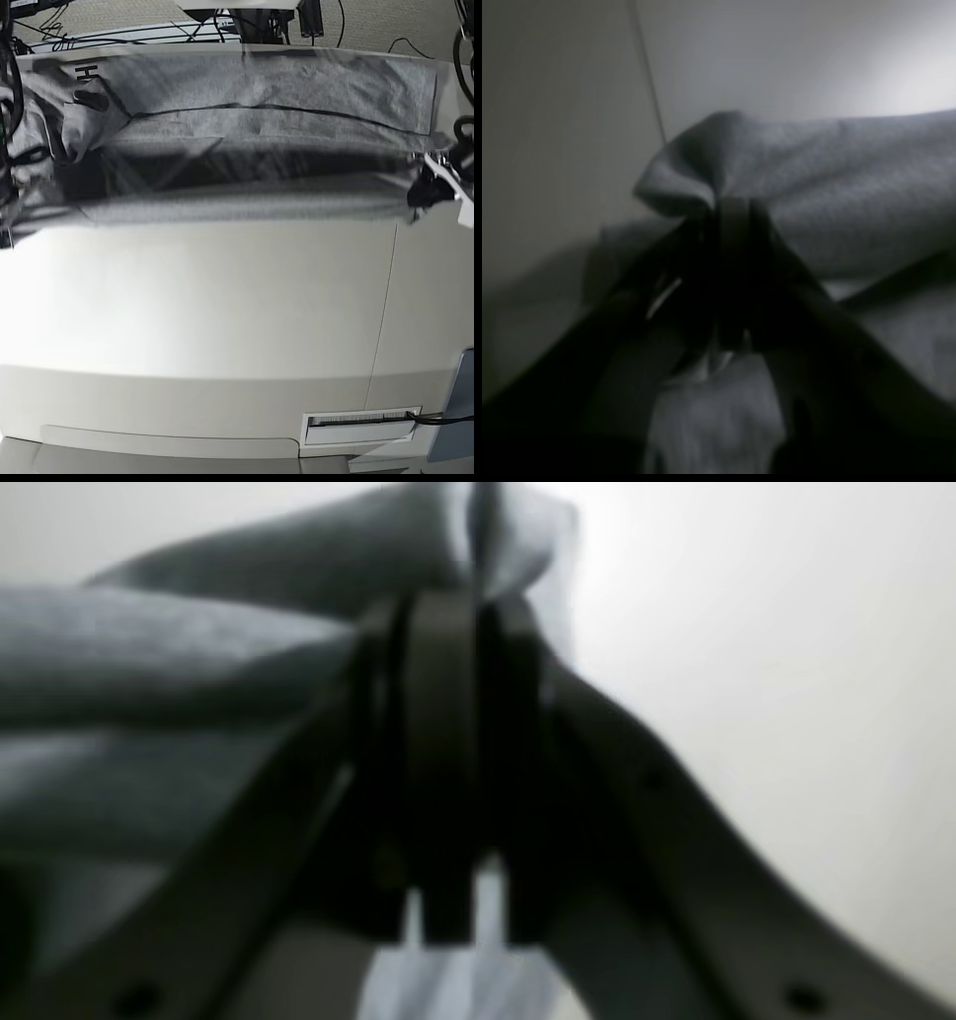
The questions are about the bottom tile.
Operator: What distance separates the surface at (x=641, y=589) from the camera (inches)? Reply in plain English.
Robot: Its depth is about 11.8 in.
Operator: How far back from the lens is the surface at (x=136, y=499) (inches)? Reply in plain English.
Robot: It's roughly 8.0 in from the lens.
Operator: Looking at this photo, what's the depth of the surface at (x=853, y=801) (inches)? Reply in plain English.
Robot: 14.2 in.
